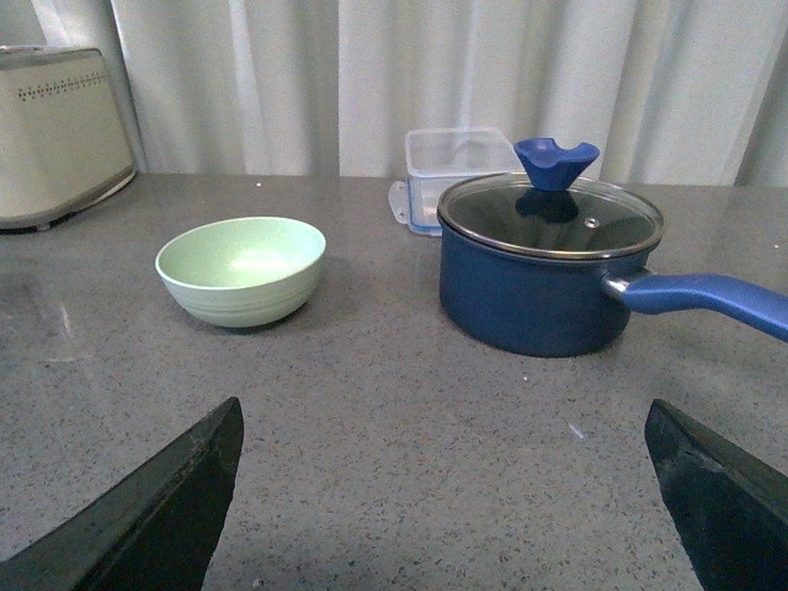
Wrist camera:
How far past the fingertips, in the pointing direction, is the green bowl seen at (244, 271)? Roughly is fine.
About 326 millimetres.
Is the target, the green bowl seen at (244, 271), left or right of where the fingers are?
Left.
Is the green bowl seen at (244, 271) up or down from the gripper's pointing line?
Down.
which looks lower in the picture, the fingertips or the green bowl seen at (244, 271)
The fingertips.
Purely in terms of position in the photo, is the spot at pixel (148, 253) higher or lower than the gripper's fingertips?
Higher.
